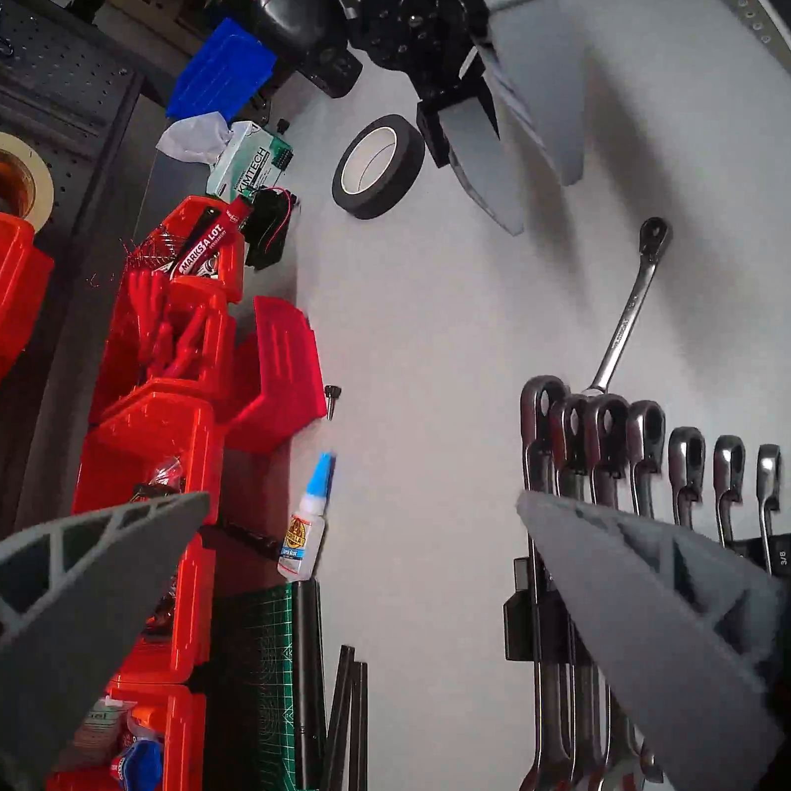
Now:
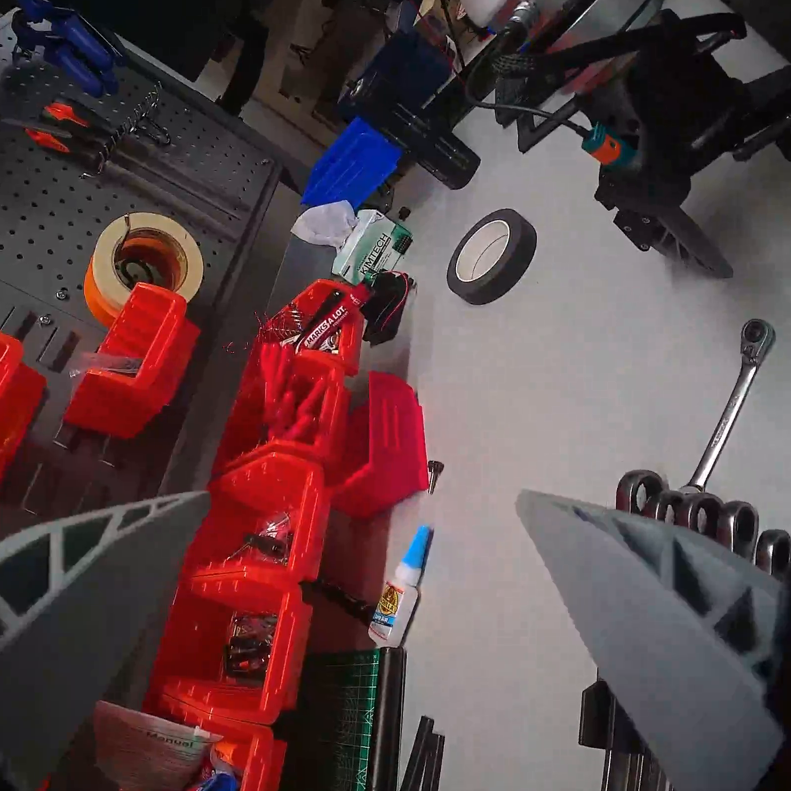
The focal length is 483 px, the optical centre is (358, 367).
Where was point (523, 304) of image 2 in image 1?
[414, 216]
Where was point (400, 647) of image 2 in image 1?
[311, 580]
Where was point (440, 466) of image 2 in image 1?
[337, 391]
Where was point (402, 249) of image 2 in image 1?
[282, 165]
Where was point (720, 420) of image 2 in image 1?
[620, 320]
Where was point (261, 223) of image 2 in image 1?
[121, 139]
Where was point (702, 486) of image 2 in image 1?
[605, 387]
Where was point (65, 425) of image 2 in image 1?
out of view
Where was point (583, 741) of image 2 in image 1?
[510, 656]
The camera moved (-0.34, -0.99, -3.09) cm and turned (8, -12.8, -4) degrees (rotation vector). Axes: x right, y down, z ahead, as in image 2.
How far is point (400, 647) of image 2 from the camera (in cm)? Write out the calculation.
Same point in image 1: (311, 580)
Lens distortion: too large to triangulate
Depth ≈ 40.0 cm
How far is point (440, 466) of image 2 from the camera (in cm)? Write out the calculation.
Same point in image 1: (337, 391)
Lens distortion: small
Corrected for the turn = (337, 391) rotated by (-8, 12.8, 4) degrees = (442, 463)
Parallax in y = 463 − 466 = -3 px, too small to triangulate
Depth ≈ 46.8 cm
